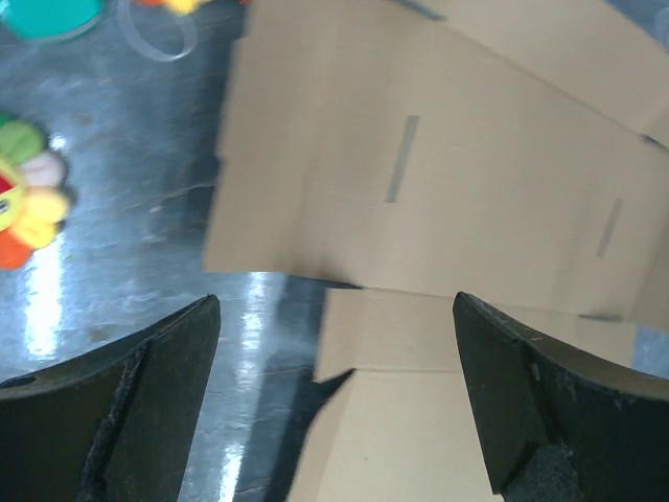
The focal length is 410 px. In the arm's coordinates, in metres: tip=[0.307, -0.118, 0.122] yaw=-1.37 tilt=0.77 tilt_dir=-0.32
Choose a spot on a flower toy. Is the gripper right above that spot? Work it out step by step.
Flower toy: at (33, 206)
Spot straight below the gripper: (256, 245)
Error right in the picture ≈ -0.105 m
Error up in the picture ≈ 0.032 m
Picture right, in the arm's axes = (cos(yaw), sin(yaw)) = (cos(-1.37), sin(-1.37)) = (0.199, -0.980)
Picture up, in the arm's axes = (-sin(yaw), cos(yaw)) = (0.980, 0.199)
Move = error right * picture right + error up * picture up = -0.105 * (0.199, -0.980) + 0.032 * (0.980, 0.199) = (0.010, 0.109) m
Target = tip + move = (0.307, -0.118) + (0.010, 0.109) = (0.317, -0.009) m
Length of the move = sqrt(0.010^2 + 0.109^2) = 0.109 m
Lined up (within 0.02 m)? 0.109 >= 0.02, so no
